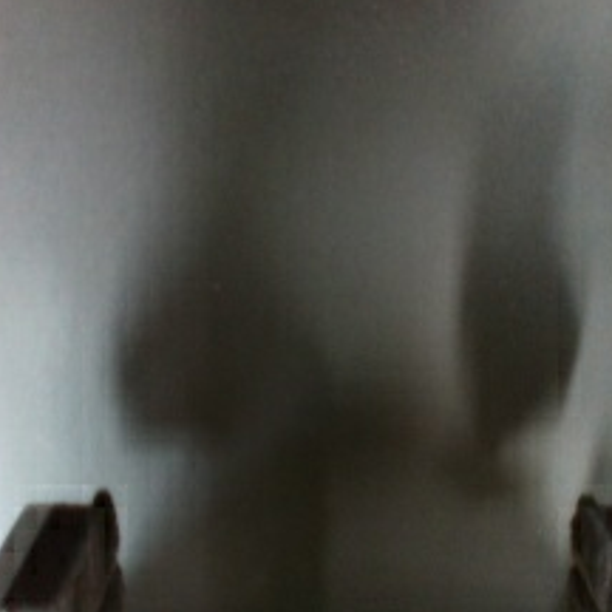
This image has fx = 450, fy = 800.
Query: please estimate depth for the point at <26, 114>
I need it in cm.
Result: 7.0 centimetres
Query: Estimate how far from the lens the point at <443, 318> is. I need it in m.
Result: 0.083 metres
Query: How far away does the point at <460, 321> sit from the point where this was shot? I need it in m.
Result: 0.083 metres
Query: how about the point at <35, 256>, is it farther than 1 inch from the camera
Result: yes
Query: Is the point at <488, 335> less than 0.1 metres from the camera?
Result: yes
